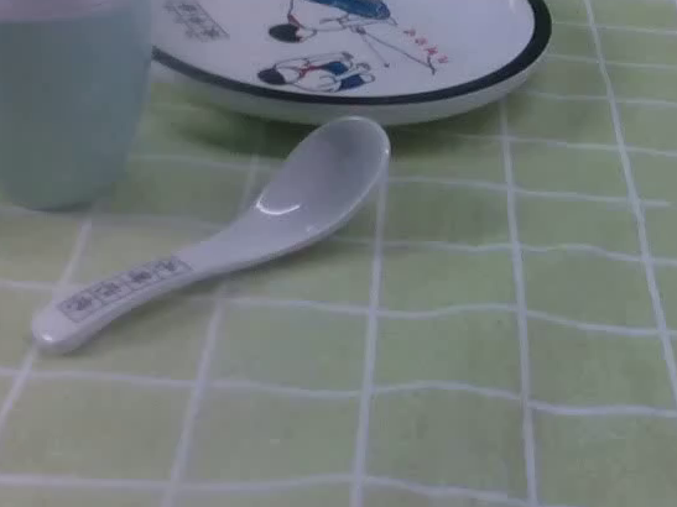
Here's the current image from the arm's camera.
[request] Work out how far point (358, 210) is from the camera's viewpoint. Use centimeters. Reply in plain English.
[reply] Roughly 40.6 cm from the viewpoint.
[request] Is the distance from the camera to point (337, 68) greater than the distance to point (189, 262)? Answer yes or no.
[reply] Yes
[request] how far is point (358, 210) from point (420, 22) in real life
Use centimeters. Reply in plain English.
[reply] 12.9 cm or so.
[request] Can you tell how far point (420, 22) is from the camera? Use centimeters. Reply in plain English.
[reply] 49.8 cm.
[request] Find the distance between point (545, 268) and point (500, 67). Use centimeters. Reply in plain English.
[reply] Estimated: 10.8 cm.
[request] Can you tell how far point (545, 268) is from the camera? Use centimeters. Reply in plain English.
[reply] Point (545, 268) sits about 38.2 cm away.
